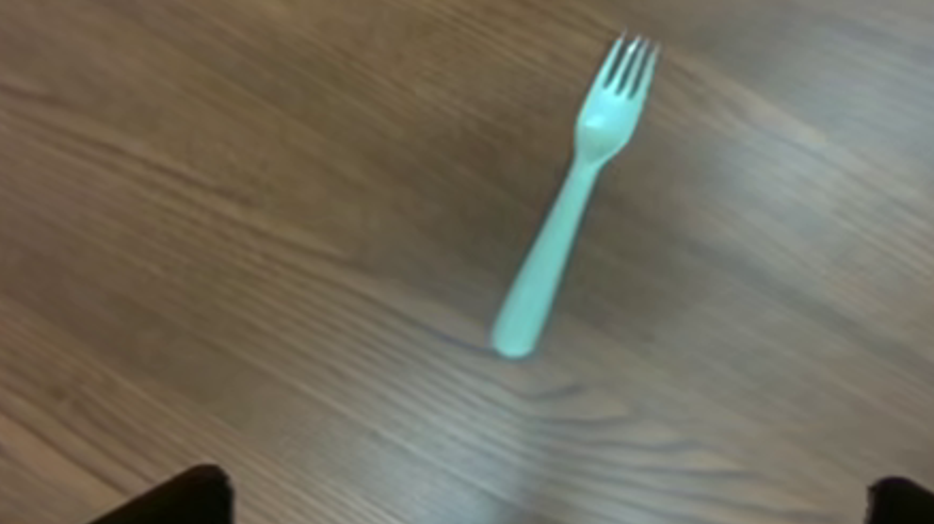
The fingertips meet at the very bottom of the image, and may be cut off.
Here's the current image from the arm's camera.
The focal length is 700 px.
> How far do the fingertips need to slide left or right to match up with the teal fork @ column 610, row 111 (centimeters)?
2.5 cm to the right.
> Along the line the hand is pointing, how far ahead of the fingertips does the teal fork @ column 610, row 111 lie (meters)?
About 0.237 m.
